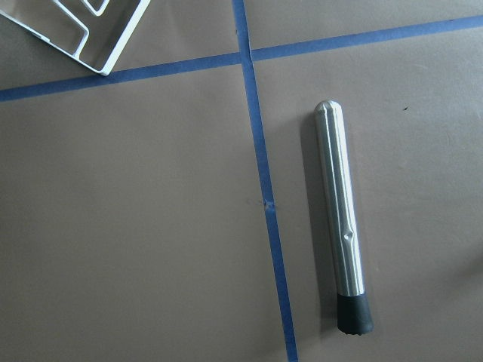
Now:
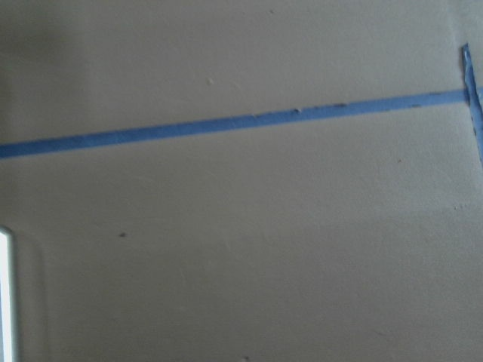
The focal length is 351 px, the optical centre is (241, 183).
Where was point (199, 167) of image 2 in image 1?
[460, 56]
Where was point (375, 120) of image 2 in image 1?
out of view
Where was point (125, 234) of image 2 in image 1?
[407, 108]
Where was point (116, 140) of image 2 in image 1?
[400, 35]
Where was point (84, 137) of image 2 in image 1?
[377, 33]
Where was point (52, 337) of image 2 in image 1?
[360, 180]
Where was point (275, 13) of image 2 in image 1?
out of view
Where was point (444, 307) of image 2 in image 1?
out of view
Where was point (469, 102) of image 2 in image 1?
out of view
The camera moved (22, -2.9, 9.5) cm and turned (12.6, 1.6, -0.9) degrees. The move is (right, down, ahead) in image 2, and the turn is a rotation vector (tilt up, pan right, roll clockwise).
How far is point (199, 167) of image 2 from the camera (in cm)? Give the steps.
Same point in image 1: (460, 56)
Lens distortion: small
Without the rotation = (460, 56) rotated by (-12.6, -1.6, 0.9) degrees = (437, 142)
Shift in x = 437 - 199 = 238 px
Pixels from centre = 437 - 241 = 196 px
Depth = (focal length × move right - pixels from centre × move ahead) / shift = (351 × 22 - 196 × 9.5) / 238 = (7722 - 1862) / 238 = 5860 / 238 = 24.6 cm
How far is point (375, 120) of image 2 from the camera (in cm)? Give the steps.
Same point in image 1: out of view, so can't triangulate
Estimated depth ≈ 25.8 cm
